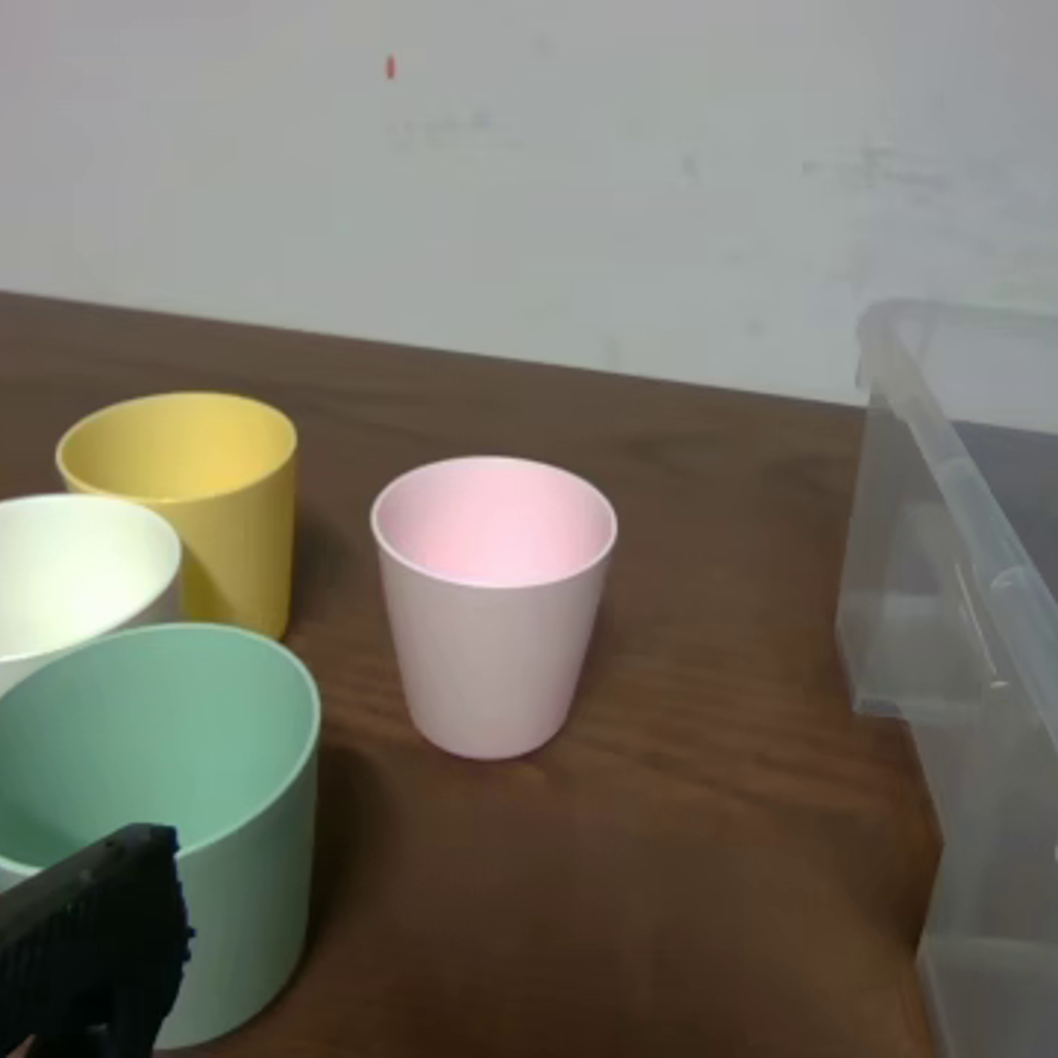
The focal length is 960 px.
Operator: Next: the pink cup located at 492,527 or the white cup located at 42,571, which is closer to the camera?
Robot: the white cup
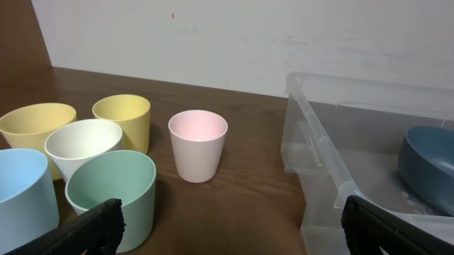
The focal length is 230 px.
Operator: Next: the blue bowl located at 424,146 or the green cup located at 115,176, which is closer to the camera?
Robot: the green cup
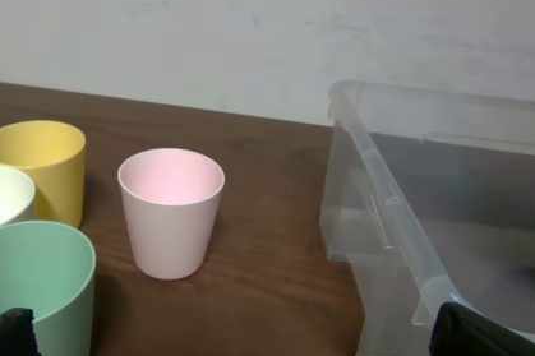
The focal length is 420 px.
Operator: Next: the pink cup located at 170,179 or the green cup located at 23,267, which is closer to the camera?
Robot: the green cup
